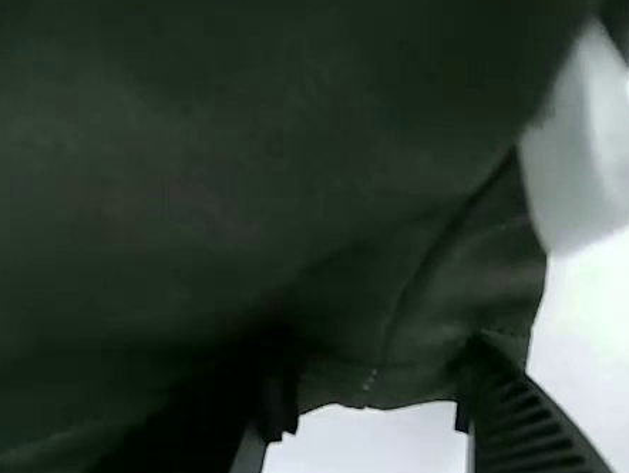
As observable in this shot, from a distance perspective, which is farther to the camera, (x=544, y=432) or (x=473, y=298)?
(x=473, y=298)

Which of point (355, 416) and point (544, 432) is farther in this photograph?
point (355, 416)

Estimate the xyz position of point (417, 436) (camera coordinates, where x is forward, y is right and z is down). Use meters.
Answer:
(0.139, 0.023, 0.044)

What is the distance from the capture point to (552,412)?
0.10 meters

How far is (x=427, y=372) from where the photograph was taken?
12.7cm

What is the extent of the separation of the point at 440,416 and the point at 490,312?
3.0cm

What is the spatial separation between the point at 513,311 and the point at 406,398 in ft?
0.09

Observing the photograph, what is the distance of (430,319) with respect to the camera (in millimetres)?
120

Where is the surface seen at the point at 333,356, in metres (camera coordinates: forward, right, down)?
(0.127, 0.004, 0.024)

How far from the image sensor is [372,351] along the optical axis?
125 millimetres

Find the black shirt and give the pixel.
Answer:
(160,138)

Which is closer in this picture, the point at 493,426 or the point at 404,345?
the point at 493,426

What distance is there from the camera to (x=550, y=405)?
102mm

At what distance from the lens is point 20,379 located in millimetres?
122

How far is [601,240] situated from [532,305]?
0.02 meters

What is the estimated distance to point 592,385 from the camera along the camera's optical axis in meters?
0.13

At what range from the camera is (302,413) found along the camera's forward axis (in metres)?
0.13

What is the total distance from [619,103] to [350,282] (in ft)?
0.17
